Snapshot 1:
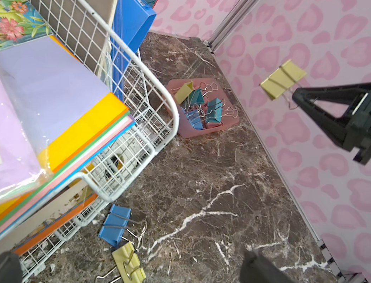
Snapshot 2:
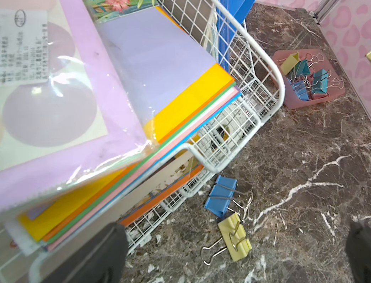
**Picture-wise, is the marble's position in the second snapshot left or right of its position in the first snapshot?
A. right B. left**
A

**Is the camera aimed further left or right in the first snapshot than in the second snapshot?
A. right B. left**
A

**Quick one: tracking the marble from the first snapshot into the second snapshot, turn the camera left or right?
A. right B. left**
A

